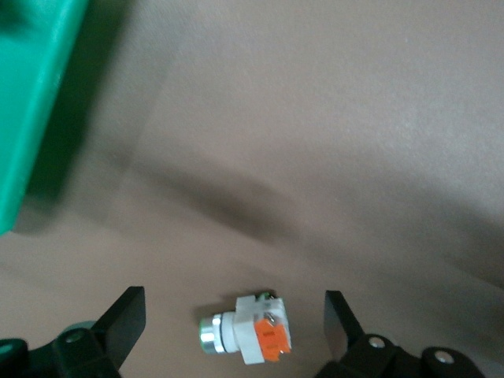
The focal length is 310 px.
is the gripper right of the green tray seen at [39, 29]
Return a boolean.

true

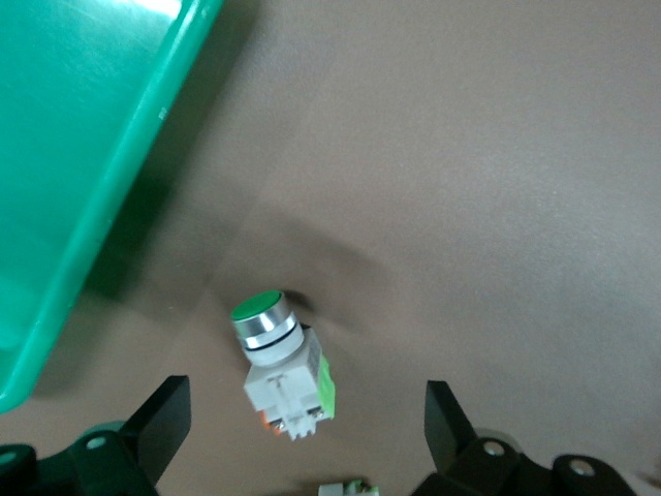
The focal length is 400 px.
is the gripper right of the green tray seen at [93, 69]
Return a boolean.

true

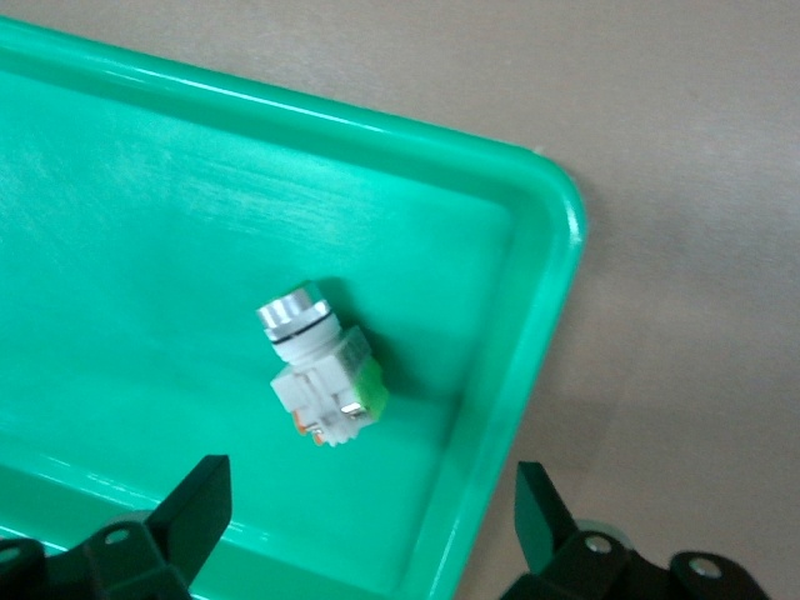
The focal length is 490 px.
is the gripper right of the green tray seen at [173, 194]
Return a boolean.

true

